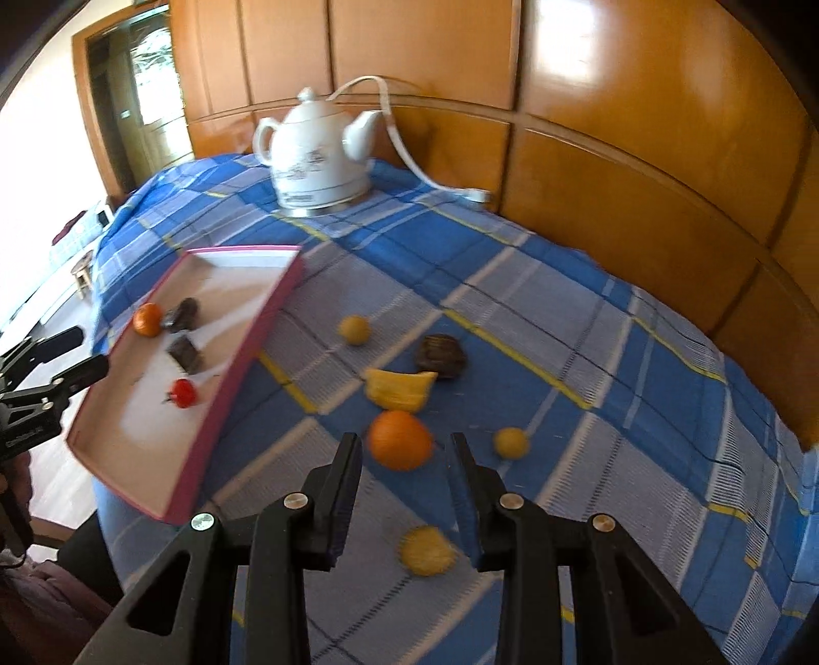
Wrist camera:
shallower of the white kettle and the yellow wedge	The yellow wedge.
farther target (the orange, the dark fruit)	The dark fruit.
the dark fruit est. width	4.3 cm.
Euclidean the white kettle at pixel (320, 154)–the orange at pixel (401, 440)	38.2 cm.
point-to-point distance the yellow wedge at pixel (400, 390)–the pink-rimmed white tray at pixel (256, 328)	14.2 cm.
